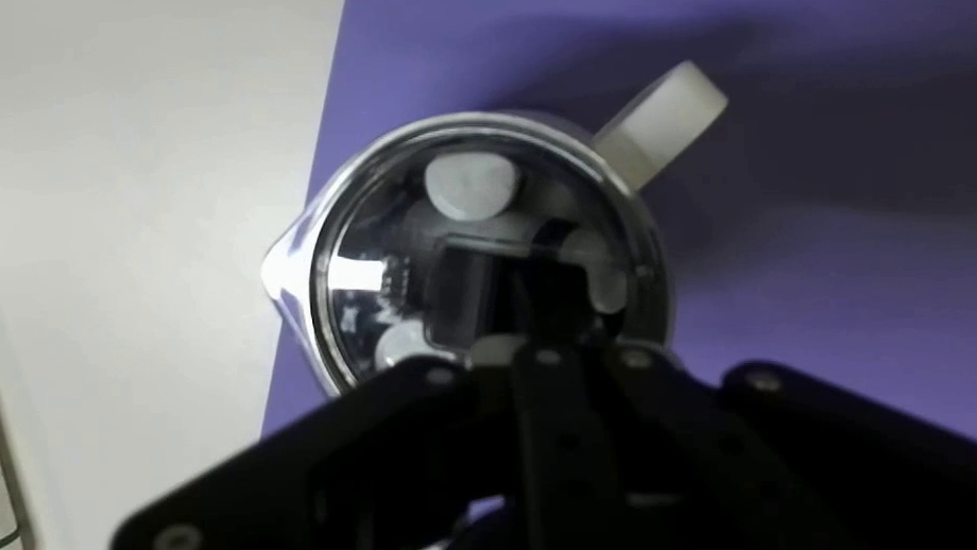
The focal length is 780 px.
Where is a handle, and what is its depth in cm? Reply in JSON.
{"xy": [665, 119], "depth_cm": 17.6}
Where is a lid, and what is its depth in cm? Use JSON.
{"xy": [362, 321], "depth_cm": 18.9}
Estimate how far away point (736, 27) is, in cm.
24.5
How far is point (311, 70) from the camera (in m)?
0.279
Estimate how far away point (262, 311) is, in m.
0.300
